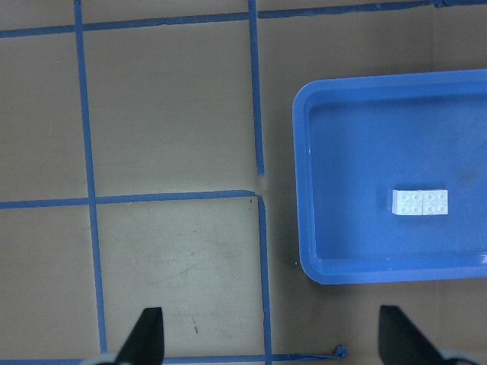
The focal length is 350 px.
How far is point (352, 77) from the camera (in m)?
0.446
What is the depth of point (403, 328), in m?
0.124
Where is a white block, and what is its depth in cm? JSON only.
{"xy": [406, 201], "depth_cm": 46.5}
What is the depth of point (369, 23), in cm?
47.2
